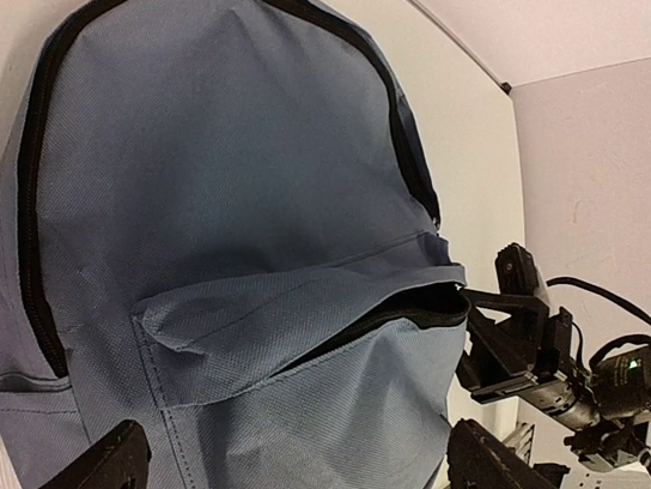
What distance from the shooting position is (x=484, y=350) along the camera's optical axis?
31.9cm

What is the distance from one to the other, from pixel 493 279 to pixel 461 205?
15.7 cm

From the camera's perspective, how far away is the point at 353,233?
260 millimetres

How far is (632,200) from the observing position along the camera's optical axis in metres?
0.646

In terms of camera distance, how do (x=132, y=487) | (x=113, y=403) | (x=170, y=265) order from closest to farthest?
(x=132, y=487) → (x=113, y=403) → (x=170, y=265)

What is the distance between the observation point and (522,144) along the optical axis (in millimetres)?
820

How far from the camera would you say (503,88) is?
2.719 ft

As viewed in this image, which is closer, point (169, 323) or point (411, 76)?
point (169, 323)

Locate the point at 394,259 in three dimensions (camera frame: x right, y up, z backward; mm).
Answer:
(44, -10, -258)

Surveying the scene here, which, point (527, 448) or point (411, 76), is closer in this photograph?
point (411, 76)

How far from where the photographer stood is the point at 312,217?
24.7 centimetres

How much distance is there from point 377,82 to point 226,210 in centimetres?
16.9

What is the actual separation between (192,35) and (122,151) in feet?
0.259

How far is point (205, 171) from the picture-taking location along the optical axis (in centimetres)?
19.2

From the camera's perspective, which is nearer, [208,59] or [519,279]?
[208,59]

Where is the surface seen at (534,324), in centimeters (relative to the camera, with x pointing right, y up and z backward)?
(16.4, -6.2, -28.8)

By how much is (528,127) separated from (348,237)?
2.470ft

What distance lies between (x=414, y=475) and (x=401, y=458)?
28mm

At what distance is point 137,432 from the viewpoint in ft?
0.281

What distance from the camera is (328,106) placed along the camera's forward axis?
270 millimetres

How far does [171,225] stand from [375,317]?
9.9 centimetres

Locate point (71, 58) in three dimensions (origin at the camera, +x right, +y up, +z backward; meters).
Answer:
(-0.110, 0.081, -0.140)

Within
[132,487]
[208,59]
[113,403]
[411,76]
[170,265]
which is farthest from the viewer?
[411,76]
